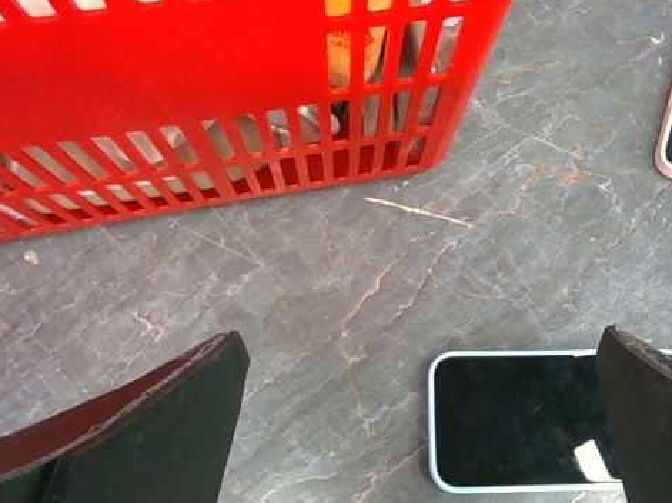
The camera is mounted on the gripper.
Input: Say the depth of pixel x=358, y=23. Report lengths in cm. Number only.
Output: 23.6
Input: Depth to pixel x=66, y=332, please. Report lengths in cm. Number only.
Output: 37.5
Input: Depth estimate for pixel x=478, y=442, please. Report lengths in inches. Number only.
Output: 12.6
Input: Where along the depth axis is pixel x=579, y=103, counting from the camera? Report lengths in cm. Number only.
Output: 40.2
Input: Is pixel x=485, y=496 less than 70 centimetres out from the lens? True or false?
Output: true
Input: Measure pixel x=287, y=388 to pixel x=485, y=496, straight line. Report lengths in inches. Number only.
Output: 4.9
